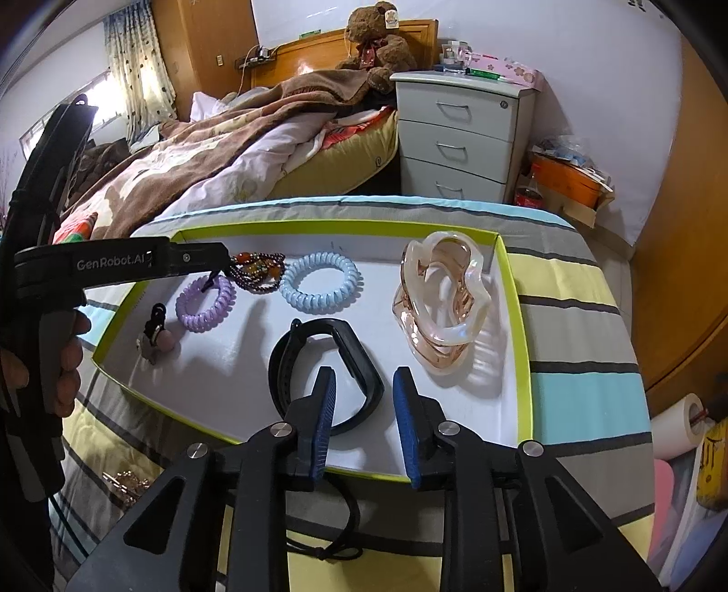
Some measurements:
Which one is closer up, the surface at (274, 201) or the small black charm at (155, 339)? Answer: the small black charm at (155, 339)
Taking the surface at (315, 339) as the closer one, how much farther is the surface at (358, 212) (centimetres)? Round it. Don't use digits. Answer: eight centimetres
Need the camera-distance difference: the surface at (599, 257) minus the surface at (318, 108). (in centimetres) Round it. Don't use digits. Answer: fifteen centimetres
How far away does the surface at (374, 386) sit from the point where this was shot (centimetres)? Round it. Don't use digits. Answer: thirteen centimetres
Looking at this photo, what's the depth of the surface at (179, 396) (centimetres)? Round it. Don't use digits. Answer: fifteen centimetres
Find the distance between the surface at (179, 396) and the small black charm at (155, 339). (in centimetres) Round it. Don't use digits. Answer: five centimetres
